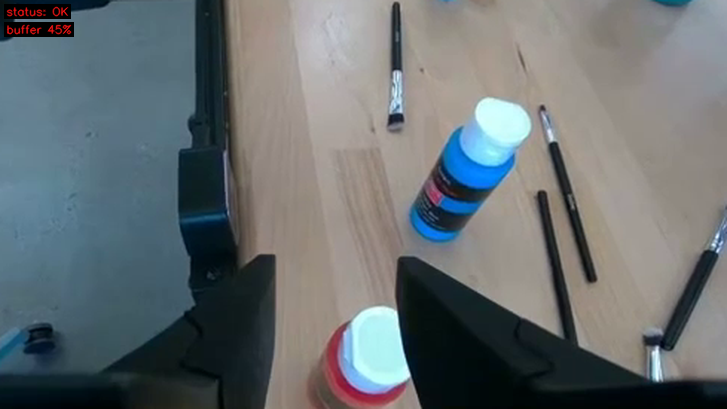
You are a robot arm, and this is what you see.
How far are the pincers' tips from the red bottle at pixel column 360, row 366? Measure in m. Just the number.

0.065

